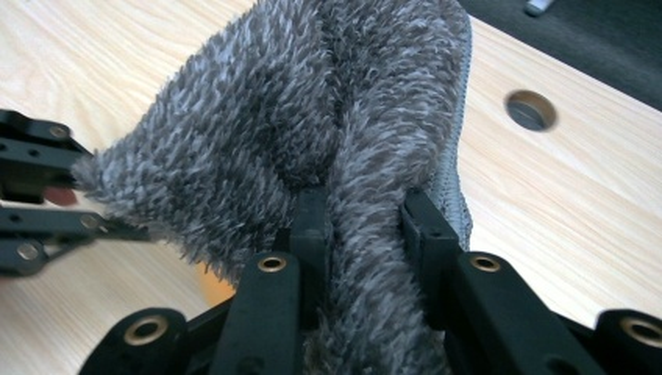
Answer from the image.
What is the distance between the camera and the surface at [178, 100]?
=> Around 0.09 m.
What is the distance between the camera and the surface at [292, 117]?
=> Around 0.11 m.
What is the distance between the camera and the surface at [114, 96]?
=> Around 0.30 m.
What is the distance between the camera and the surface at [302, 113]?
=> Around 0.11 m.
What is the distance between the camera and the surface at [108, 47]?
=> Around 0.32 m.
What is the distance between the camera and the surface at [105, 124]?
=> Around 0.28 m.
